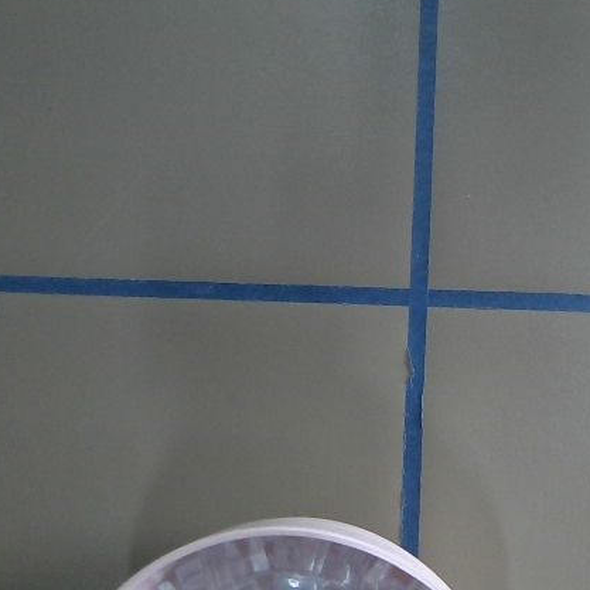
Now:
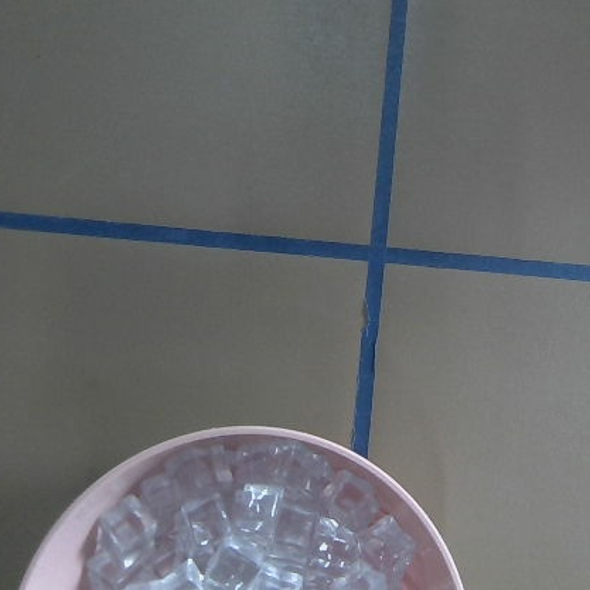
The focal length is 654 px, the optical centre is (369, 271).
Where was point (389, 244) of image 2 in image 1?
[432, 285]
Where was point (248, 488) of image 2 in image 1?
[285, 576]
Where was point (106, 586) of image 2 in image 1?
out of view
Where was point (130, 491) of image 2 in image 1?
[165, 578]
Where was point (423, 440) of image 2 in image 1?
[480, 501]
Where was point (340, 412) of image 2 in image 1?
[387, 474]
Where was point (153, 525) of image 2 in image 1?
out of view
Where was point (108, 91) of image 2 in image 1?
[123, 140]
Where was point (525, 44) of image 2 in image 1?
[577, 44]
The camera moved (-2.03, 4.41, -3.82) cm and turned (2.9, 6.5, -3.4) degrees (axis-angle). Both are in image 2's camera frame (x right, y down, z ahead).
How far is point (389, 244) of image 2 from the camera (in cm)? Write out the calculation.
Same point in image 1: (432, 285)
Lens distortion: small
With the camera's turn undone = (432, 285) rotated by (-2.9, -6.5, 3.4) degrees = (356, 320)
Parallax in y = 320 − 244 = 76 px
Pixels from centre = 320 − 271 = 49 px
Depth = (focal length × move down − pixels from centre × move ahead) / parallax = (654 × 4.41 − 49 × (-3.82)) / 76 = (2884.14 − (-187.18)) / 76 = 3071.32 / 76 = 40.4 cm
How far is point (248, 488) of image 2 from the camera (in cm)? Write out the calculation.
Same point in image 1: (285, 576)
Lens distortion: small
With the camera's turn undone = (285, 576) rotated by (-2.9, -6.5, 3.4) degrees = (185, 617)
Parallax in y = 617 − 488 = 129 px
Pixels from centre = 617 − 271 = 346 px
Depth = (focal length × move down − pixels from centre × move ahead) / parallax = (654 × 4.41 − 346 × (-3.82)) / 129 = (2884.14 − (-1321.72)) / 129 = 4205.86 / 129 = 32.6 cm
